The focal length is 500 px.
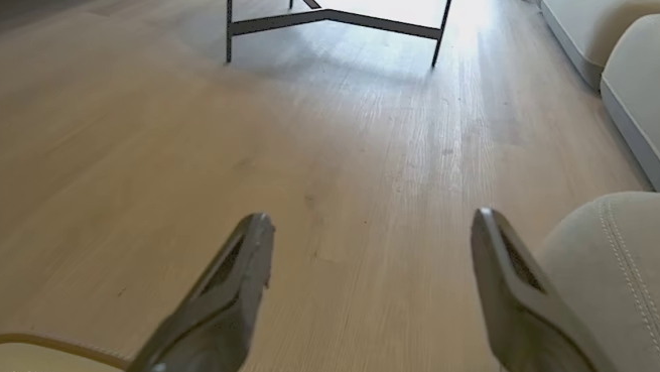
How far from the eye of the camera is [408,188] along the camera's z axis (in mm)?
1054

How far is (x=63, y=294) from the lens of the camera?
0.74 meters

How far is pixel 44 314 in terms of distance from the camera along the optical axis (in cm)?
71.3

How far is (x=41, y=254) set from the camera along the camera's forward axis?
803 mm

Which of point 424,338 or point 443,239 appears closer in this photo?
point 424,338

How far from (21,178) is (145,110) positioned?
329 mm

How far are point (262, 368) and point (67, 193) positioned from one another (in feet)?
1.68

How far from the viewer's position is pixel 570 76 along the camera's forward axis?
1754mm

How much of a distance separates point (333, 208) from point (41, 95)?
2.545 ft

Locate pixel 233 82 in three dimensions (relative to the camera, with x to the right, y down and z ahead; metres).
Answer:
(-0.266, -0.287, 1.388)

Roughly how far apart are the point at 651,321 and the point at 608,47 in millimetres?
1514

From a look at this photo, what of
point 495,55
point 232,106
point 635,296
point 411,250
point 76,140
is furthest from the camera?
point 495,55

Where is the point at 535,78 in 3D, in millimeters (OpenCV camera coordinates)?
(722, -377, 1692)

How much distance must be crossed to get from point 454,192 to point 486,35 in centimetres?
126.4

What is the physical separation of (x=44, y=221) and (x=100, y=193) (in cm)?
10.3

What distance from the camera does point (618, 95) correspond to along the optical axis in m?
1.37

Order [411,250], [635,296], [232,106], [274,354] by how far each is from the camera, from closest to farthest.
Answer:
[635,296]
[274,354]
[411,250]
[232,106]

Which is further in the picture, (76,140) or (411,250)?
(76,140)

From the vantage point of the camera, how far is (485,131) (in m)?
1.30

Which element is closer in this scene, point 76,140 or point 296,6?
point 76,140

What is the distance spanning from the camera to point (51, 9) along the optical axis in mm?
1722

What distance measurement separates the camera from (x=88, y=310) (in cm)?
72.5

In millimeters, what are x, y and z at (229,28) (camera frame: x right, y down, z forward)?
(-297, -464, 1470)
